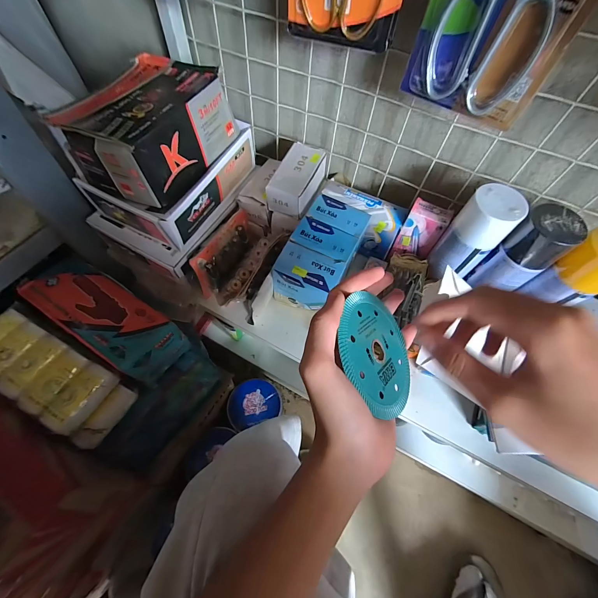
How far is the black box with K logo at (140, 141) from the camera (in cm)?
39.4
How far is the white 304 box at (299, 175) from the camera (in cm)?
46.4
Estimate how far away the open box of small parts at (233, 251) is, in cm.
47.9
